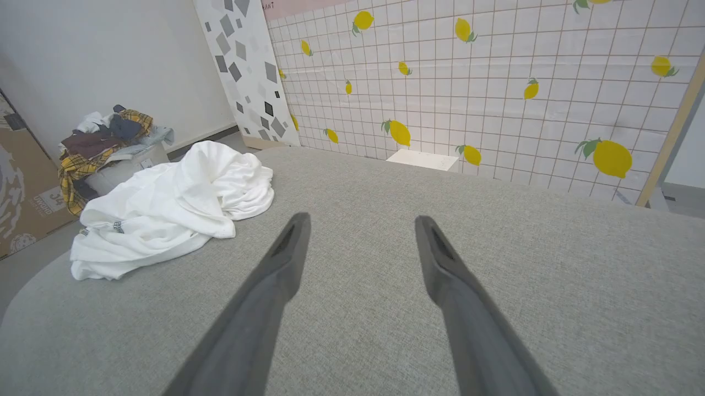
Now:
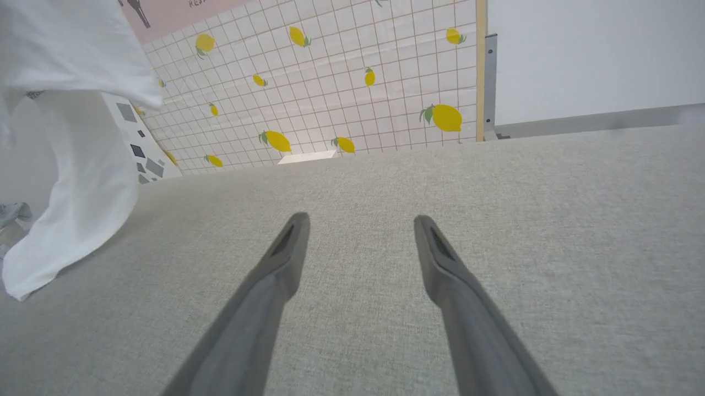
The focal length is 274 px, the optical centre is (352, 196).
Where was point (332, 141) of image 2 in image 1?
[458, 147]
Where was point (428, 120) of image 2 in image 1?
[586, 154]
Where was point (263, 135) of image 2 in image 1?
[387, 123]
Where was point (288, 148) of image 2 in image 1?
[407, 143]
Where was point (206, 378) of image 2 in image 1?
on the gripper
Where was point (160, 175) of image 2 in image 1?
[280, 135]
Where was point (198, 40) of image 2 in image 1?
[357, 17]
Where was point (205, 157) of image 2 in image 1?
[324, 130]
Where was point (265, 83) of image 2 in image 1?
[409, 73]
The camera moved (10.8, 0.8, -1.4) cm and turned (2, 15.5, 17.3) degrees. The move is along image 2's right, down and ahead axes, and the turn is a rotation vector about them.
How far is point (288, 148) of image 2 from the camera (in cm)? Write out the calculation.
Same point in image 1: (407, 143)
Lens distortion: small
Corrected for the turn = (407, 143) rotated by (-2, -15.5, -17.3) degrees = (317, 151)
Shift in x = 317 − 288 = 29 px
Pixels from centre = 317 − 352 = -35 px
Depth = (focal length × move right − pixels from centre × move ahead) / shift = (274 × 10.8 − (-35) × (-1.4)) / 29 = (2959.2 − 49) / 29 = 2910.2 / 29 = 100.4 cm
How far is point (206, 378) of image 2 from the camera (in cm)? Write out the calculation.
Same point in image 1: it moves with the camera, so can't triangulate
Estimated depth ≈ 5.1 cm
